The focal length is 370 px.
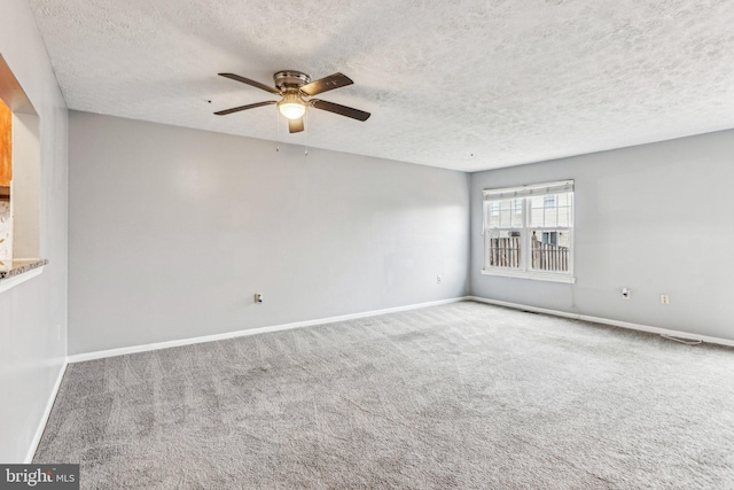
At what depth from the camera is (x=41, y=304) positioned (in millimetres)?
2371

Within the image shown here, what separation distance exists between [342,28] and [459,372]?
288 centimetres

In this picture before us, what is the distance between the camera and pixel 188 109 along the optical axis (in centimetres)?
360

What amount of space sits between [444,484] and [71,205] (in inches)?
158

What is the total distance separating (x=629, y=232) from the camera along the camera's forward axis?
493 centimetres

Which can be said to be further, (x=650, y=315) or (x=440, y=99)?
(x=650, y=315)

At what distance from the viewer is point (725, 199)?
416cm

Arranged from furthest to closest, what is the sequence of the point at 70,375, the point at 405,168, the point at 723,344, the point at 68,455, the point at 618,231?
the point at 405,168
the point at 618,231
the point at 723,344
the point at 70,375
the point at 68,455

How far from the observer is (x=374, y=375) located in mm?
3271

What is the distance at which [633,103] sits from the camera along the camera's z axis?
3359 millimetres

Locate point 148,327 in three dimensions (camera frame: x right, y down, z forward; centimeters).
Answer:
(-236, 89, 398)

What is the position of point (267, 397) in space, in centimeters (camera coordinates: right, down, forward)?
(-76, 117, 283)

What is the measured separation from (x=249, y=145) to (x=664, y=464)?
4693 mm

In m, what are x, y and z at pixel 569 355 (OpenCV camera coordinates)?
(2.10, 1.14, 3.83)

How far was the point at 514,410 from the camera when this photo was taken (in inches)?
104

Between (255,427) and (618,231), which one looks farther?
(618,231)

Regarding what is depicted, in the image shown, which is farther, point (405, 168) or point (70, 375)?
point (405, 168)

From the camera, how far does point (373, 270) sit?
18.8ft

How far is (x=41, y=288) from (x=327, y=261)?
326cm

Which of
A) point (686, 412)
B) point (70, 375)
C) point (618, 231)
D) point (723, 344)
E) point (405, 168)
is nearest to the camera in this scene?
point (686, 412)

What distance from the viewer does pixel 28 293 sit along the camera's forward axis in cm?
198

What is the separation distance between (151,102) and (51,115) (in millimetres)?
905

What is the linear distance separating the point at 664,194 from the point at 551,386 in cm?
323
